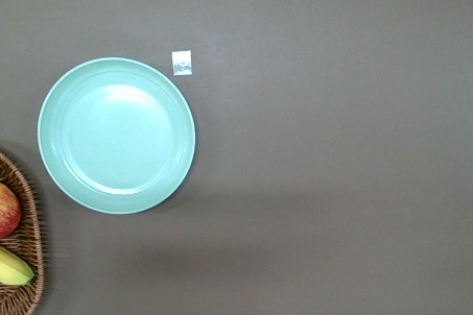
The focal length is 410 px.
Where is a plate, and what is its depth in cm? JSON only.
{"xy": [117, 125], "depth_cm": 53.0}
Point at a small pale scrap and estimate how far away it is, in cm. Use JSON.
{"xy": [182, 58], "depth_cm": 52.0}
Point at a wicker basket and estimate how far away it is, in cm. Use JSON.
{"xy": [0, 308], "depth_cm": 56.3}
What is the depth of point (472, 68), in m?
0.534
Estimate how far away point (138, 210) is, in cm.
53.2
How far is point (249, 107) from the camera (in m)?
0.535
